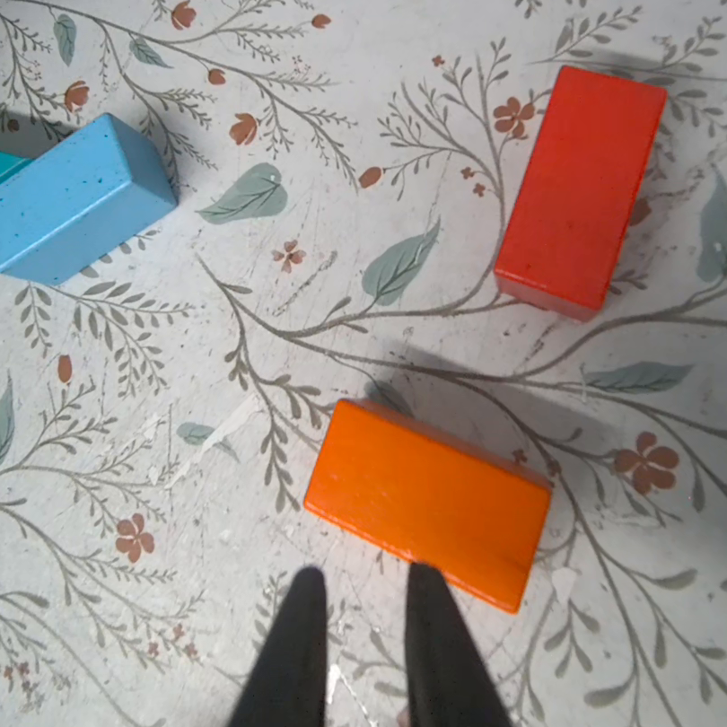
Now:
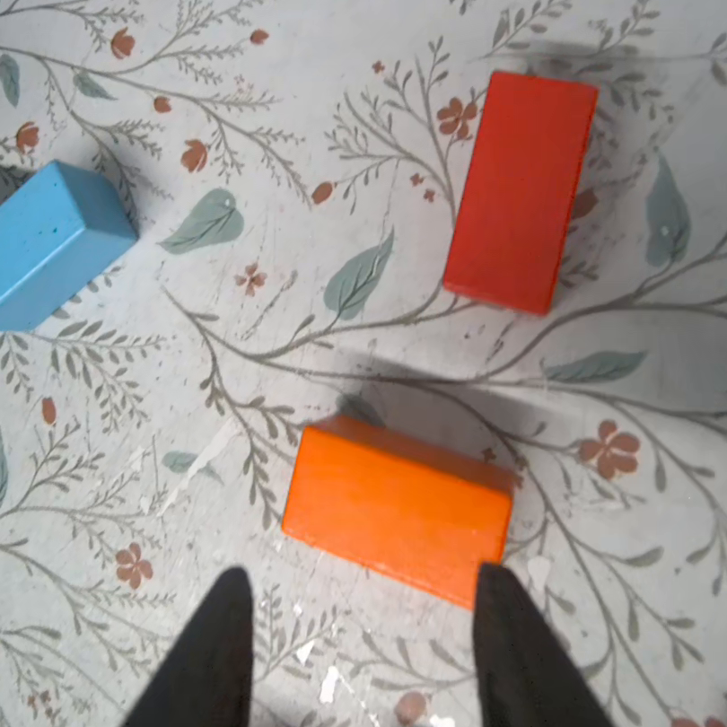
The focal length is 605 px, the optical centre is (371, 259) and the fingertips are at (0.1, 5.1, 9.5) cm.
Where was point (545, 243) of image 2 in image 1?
[602, 243]
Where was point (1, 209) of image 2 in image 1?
[48, 155]
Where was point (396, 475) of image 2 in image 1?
[430, 464]
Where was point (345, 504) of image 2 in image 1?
[374, 486]
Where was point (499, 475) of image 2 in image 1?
[533, 477]
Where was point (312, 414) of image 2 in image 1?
[340, 397]
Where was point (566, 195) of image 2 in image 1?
[627, 197]
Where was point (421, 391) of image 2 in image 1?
[454, 385]
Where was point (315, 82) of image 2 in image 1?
[373, 69]
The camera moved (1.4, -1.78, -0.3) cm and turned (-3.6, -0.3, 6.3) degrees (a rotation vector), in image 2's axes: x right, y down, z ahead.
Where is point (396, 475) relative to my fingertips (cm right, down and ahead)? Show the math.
Match in image 1: (430, 464)
Lens distortion: small
Corrected for the turn = (430, 464) rotated by (3.6, 0.3, -6.3) degrees = (452, 415)
Disparity in y = 415 - 475 = -60 px
Pixels from centre = 415 - 259 = 156 px
Depth = (focal length * move down - pixels from centre * move ahead) / disparity = (605 * (-1.78) - 156 * (-0.3)) / (-60) = (-1076.9 - (-46.8)) / (-60) = -1030.1 / (-60) = 17.2 cm
Right of the camera ≈ 0.7 cm
Down from the camera ≈ 5.7 cm
From the fingertips = (right, down, depth) - fingertips = (0.7, 5.7, 17.2) - (0.1, 5.1, 9.5) = (0.6, 0.6, 7.7) cm
Would closing now pinch that exact spot? no
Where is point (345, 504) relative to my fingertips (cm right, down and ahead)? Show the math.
Match in image 1: (374, 486)
Lens distortion: small
Corrected for the turn = (374, 486) rotated by (3.6, 0.3, -6.3) degrees = (399, 442)
Disparity in y = 442 - 504 = -62 px
Pixels from centre = 442 - 259 = 183 px
Depth = (focal length * move down - pixels from centre * move ahead) / disparity = (605 * (-1.78) - 183 * (-0.3)) / (-62) = (-1076.9 - (-54.9)) / (-62) = -1022 / (-62) = 16.5 cm
Right of the camera ≈ -0.7 cm
Down from the camera ≈ 6.3 cm
From the fingertips = (right, down, depth) - fingertips = (-0.7, 6.3, 16.5) - (0.1, 5.1, 9.5) = (-0.8, 1.2, 7.0) cm
Would closing now pinch that exact spot? no
